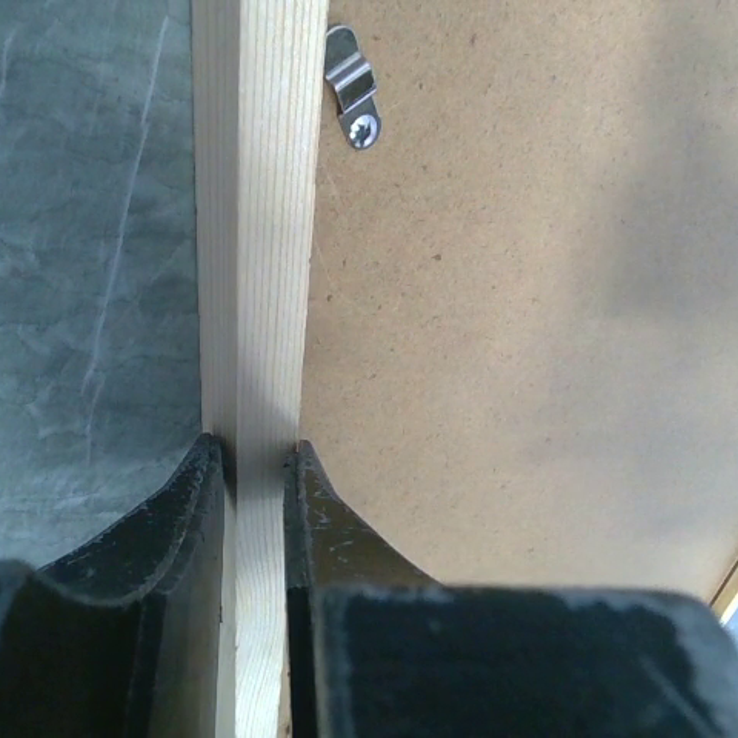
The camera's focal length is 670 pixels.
Are the gripper fingertips closer than 20 cm to the clip at (351,93)? (yes/no) yes
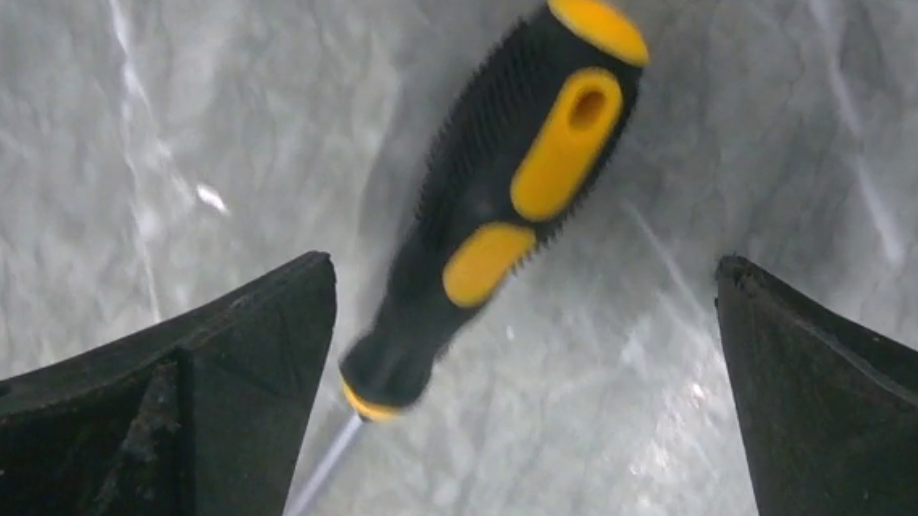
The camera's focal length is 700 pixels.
Are the gripper fingertips closer than 1 cm to the screwdriver at (499,186)? (yes/no) no
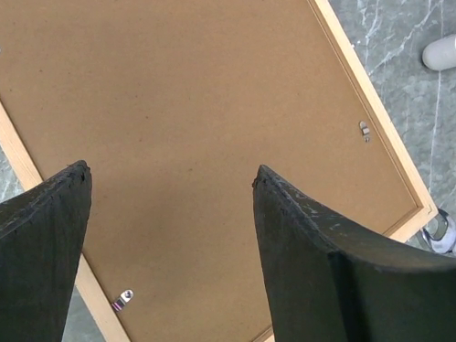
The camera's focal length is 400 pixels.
Are the gripper fingertips closer than 14 cm to the brown backing board at (167,86)? (yes/no) no
